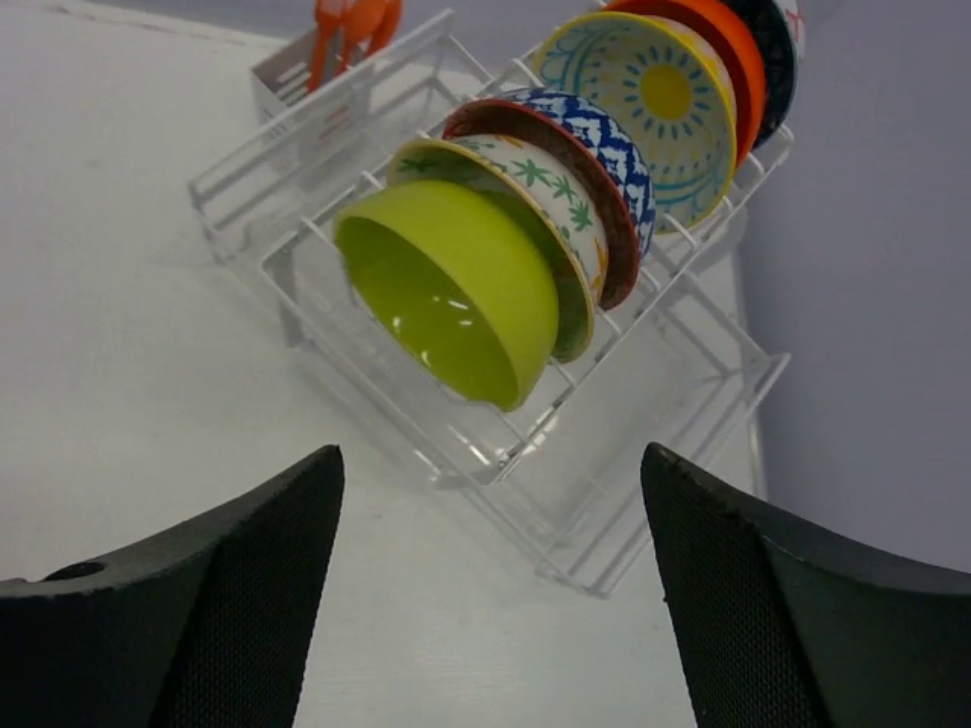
Prompt: How far must you still advance to be level with the utensil basket @ x=311, y=84? Give it in millimetres.
Response: 379 millimeters more.

Prompt: Estimate how far the utensil basket @ x=311, y=84 sits to the left or right of the gripper tips. Give it in millimetres.
Response: About 142 millimeters left, I think.

